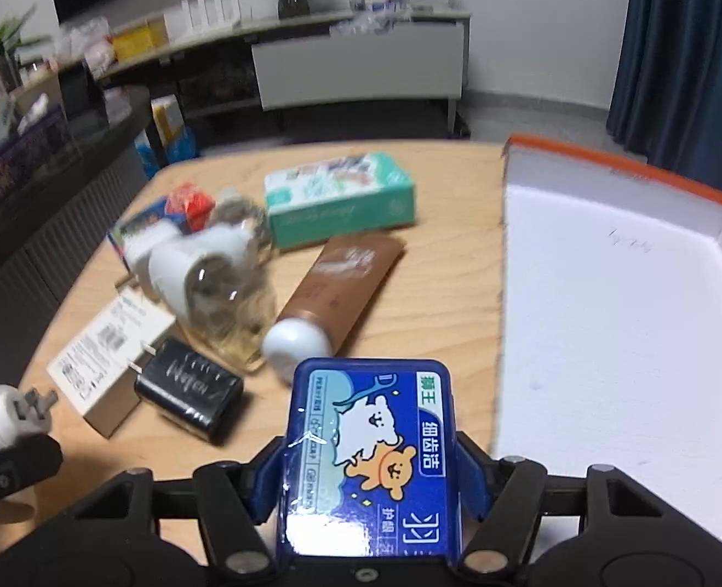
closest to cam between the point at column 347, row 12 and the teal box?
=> the teal box
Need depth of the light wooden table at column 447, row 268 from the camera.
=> 26.1 centimetres
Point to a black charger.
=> column 189, row 392
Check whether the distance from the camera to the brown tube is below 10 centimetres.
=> no
